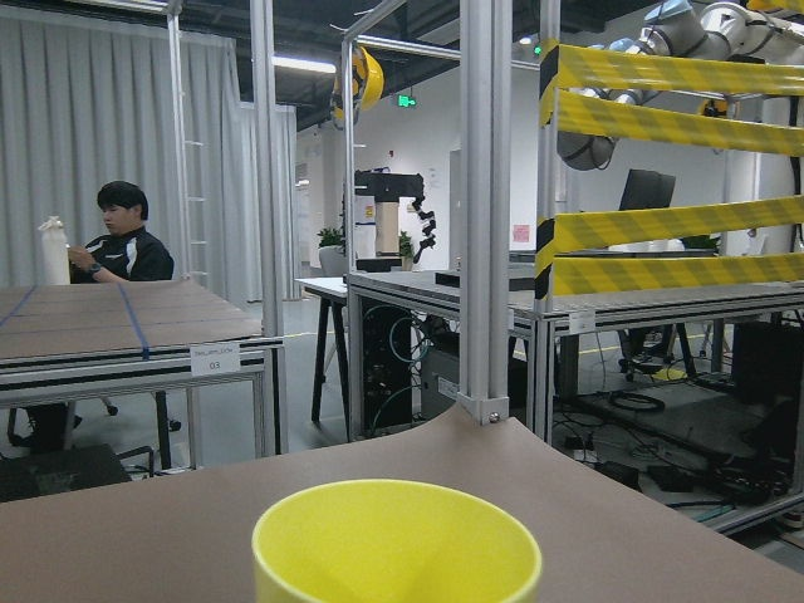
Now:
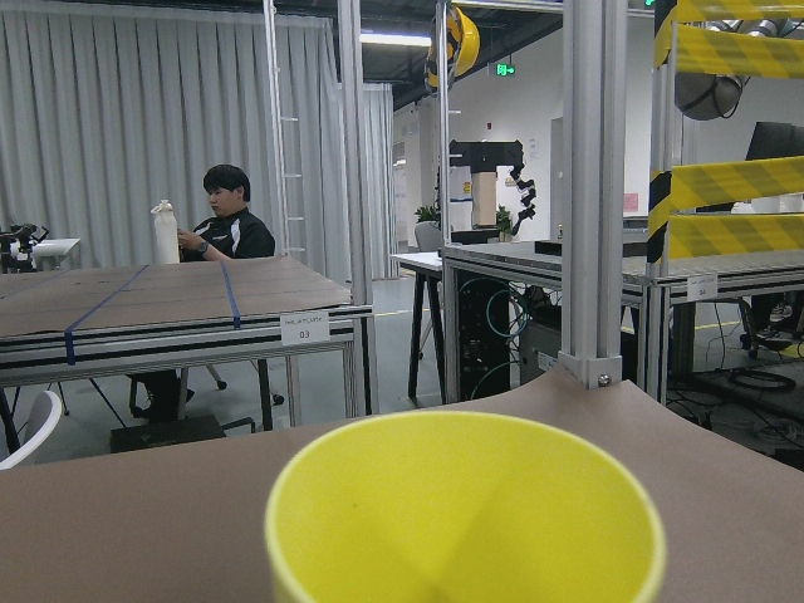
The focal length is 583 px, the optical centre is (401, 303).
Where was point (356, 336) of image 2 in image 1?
[266, 366]
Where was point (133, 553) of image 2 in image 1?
[91, 587]
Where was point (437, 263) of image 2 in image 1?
[342, 289]
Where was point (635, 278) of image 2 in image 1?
[524, 312]
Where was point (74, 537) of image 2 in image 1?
[30, 576]
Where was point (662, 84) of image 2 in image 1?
[546, 142]
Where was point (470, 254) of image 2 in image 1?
[374, 282]
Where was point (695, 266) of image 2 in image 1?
[575, 303]
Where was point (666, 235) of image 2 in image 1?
[550, 275]
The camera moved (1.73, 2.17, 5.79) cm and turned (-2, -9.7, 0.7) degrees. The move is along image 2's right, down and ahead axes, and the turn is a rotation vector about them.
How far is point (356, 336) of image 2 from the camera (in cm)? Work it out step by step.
Same point in image 1: (266, 366)
Lens distortion: small
With the camera's turn undone = (266, 366) rotated by (2, 9.7, -0.7) degrees = (368, 345)
Shift in x = 368 - 356 = 12 px
Pixels from centre = 368 - 401 = -33 px
Depth = (focal length · move right - pixels from centre · move ahead) / shift = (583 · 1.73 - (-33) · 5.79) / 12 = (1008.59 - (-191.07)) / 12 = 1199.66 / 12 = 100.0 cm
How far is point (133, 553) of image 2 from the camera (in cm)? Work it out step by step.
Same point in image 1: (91, 587)
Lens distortion: small
With the camera's turn undone = (91, 587) rotated by (2, 9.7, -0.7) degrees = (215, 547)
Shift in x = 215 - 133 = 82 px
Pixels from centre = 215 - 401 = -186 px
Depth = (focal length · move right - pixels from centre · move ahead) / shift = (583 · 1.73 - (-186) · 5.79) / 82 = (1008.59 - (-1076.94)) / 82 = 2085.53 / 82 = 25.4 cm
